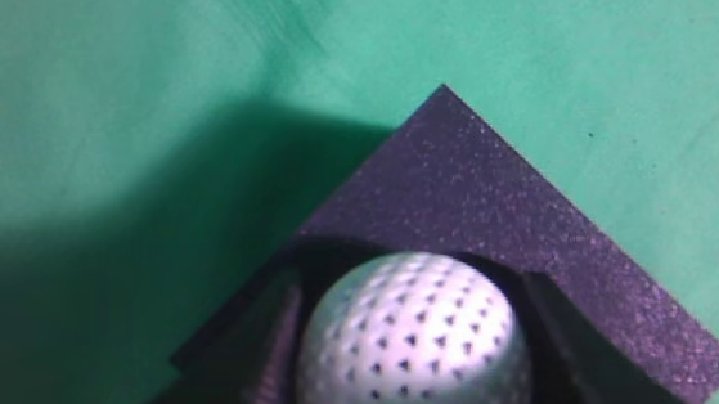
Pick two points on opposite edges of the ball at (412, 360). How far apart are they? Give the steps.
Real size ≈ 3.6 cm
Opposite edges: (297, 360), (529, 360)
Apparent size = 529 − 297 = 232 px
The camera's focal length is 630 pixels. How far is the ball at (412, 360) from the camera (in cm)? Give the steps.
Depth = focal length × real size / apparent size = 630 × 3.6 / 232 = 9.8 cm
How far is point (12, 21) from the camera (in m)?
0.241
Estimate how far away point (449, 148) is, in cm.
13.0
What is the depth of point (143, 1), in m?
0.239
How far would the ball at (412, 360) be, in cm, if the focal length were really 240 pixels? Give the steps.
Depth = focal length × real size / apparent size = 240 × 3.6 / 232 = 3.7 cm
